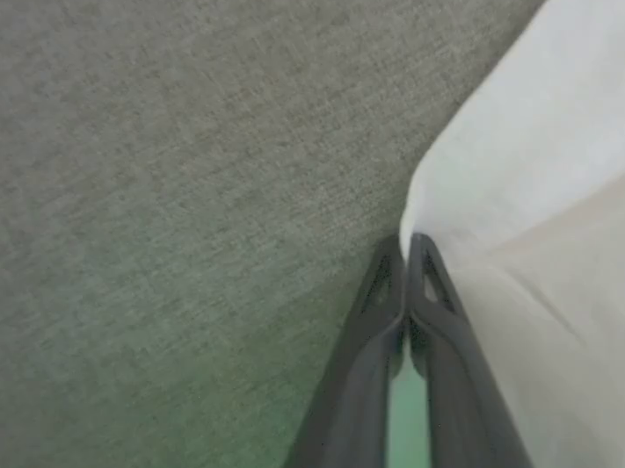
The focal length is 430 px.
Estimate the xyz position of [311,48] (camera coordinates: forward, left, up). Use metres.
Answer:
(0.090, 0.000, 0.039)

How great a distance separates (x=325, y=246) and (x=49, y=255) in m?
0.06

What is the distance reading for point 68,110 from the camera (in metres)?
0.10

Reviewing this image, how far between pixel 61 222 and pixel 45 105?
0.080 feet

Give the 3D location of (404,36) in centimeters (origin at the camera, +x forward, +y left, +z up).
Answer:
(8.6, -1.9, 4.1)

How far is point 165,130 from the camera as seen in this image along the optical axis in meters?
0.10

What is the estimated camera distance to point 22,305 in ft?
0.34

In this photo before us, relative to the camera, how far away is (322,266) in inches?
3.73

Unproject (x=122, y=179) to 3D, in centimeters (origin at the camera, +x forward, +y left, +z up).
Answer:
(9.7, 3.9, 1.2)

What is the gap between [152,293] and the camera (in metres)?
0.10

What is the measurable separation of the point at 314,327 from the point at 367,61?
58 mm

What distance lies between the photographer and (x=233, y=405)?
0.10 metres

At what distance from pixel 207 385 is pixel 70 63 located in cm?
7.4

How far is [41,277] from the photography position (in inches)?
3.99

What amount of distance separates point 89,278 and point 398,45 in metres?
0.08

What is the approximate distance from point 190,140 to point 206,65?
1.6cm

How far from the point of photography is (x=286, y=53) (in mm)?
90

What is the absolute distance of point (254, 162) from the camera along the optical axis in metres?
0.09
